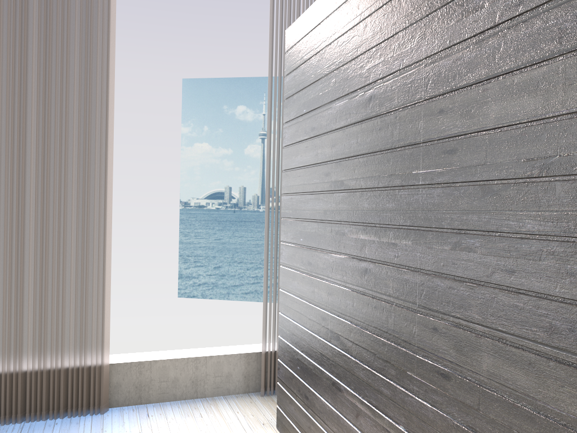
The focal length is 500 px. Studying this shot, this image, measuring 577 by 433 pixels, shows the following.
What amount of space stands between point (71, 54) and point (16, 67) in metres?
0.29

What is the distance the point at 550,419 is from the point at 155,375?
95.6 inches

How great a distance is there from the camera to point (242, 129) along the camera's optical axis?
3281 centimetres

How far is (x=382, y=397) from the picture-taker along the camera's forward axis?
1681mm

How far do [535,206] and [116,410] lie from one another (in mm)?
2617

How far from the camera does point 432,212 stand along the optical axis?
1444 millimetres

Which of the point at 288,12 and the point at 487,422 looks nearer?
the point at 487,422

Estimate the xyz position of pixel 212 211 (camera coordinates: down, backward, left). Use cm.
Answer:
(-36, -3321, 504)

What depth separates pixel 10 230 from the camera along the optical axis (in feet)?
8.70

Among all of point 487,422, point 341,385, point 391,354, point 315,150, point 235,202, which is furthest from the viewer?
point 235,202

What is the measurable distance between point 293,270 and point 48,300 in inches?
54.0

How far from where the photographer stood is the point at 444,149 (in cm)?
140

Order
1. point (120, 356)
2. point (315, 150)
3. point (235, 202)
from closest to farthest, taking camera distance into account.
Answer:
point (315, 150) → point (120, 356) → point (235, 202)

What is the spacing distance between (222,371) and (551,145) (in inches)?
101

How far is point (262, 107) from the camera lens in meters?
32.6

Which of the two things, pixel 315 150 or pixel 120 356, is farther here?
pixel 120 356

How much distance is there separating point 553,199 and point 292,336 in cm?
166

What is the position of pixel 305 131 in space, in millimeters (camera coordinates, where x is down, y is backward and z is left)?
(-407, -2384, -79)

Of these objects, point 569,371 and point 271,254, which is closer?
point 569,371

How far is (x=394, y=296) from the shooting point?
163 cm

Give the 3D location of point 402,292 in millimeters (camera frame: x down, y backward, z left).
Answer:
(242, -1585, -360)

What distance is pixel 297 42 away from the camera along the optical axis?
2512 millimetres

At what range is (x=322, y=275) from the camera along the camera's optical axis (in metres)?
2.17
